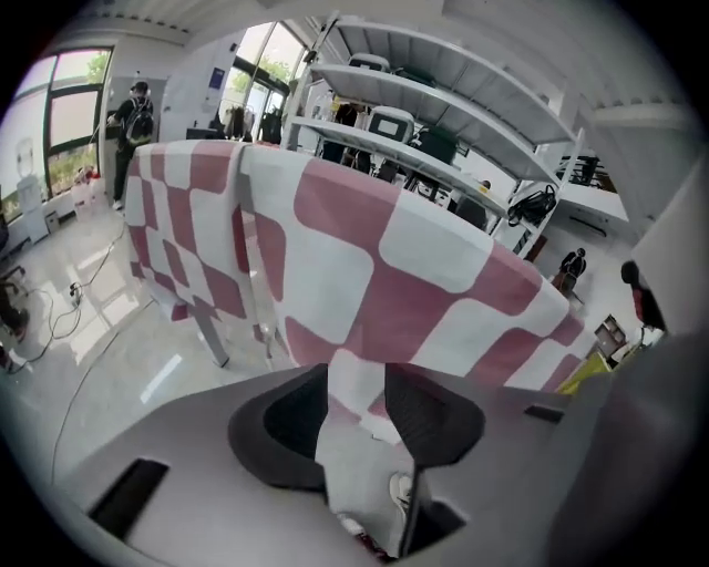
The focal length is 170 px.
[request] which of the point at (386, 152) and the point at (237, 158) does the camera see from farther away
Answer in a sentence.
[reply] The point at (386, 152) is further away.
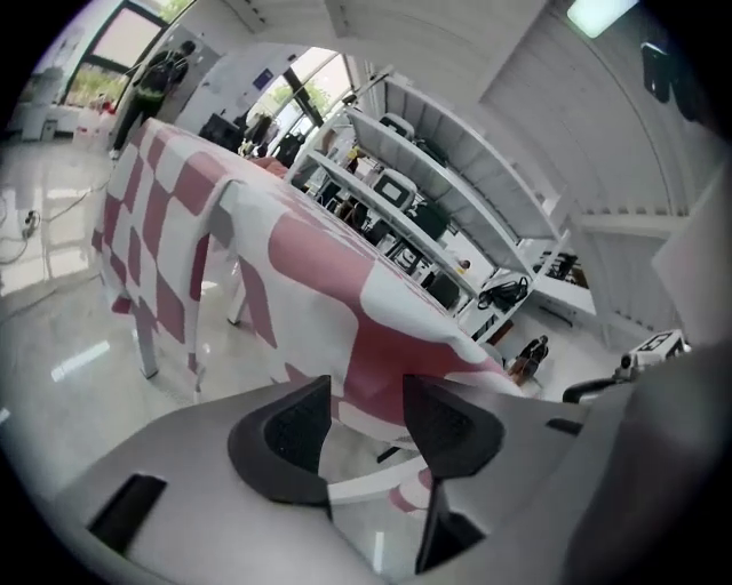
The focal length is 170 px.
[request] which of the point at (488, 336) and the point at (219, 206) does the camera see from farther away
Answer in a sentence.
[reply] The point at (488, 336) is further away.
